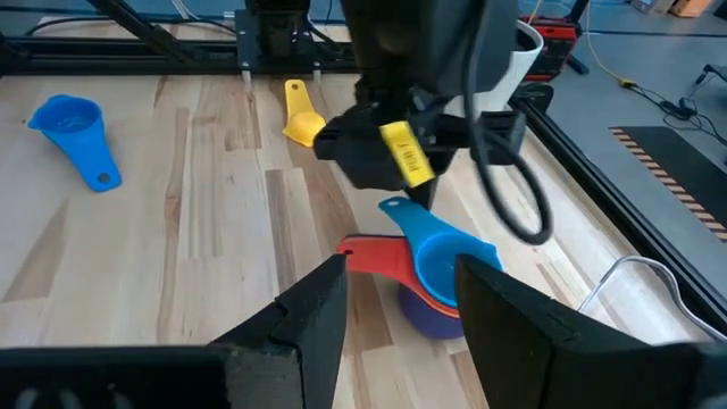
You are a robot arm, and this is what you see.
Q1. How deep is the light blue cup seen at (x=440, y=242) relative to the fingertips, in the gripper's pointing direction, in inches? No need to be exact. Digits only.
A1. 8

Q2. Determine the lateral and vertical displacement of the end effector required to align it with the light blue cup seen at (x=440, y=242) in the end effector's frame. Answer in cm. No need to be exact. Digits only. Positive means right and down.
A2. 5, 9

